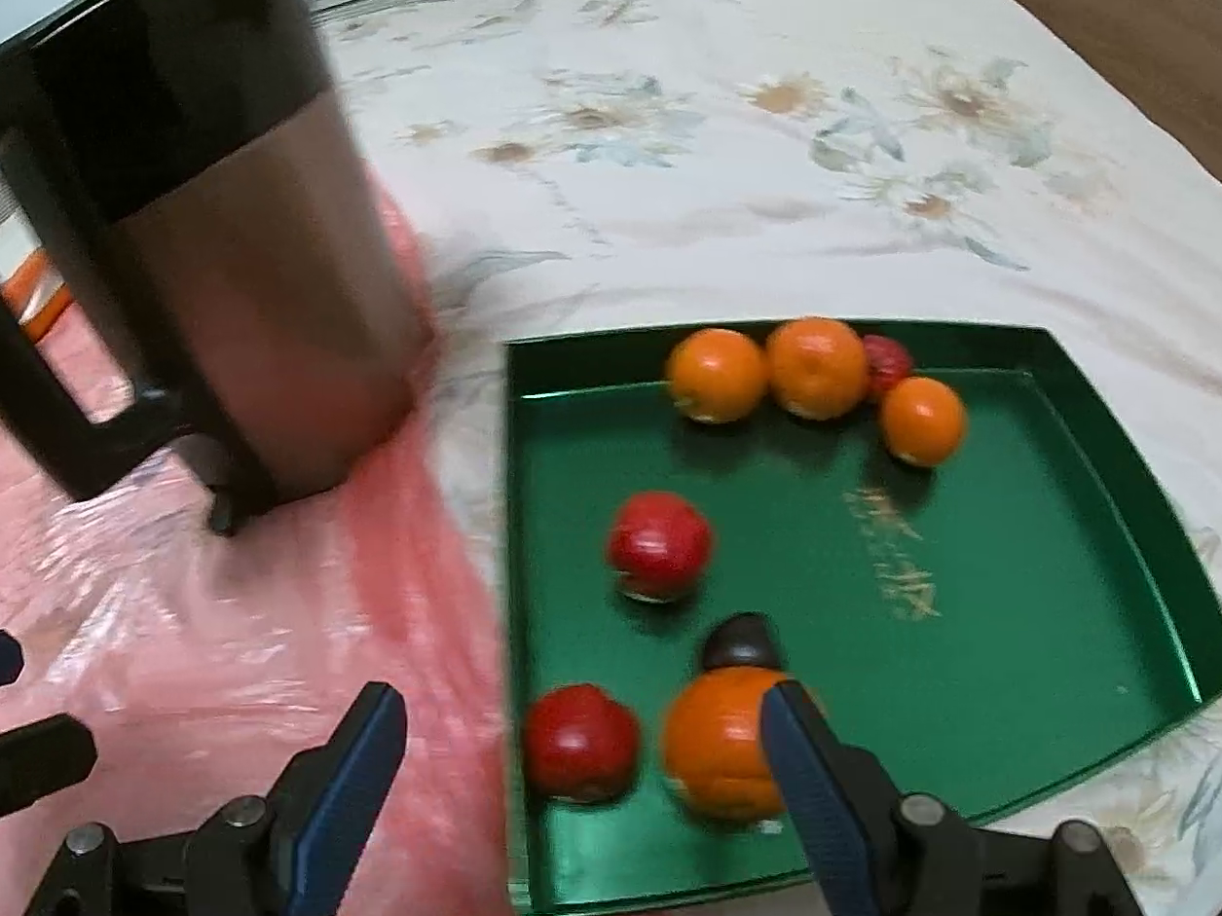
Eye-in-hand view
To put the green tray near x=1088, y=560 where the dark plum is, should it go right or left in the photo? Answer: left
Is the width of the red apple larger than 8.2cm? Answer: nope
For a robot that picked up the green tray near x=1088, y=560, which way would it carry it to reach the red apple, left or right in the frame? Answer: left
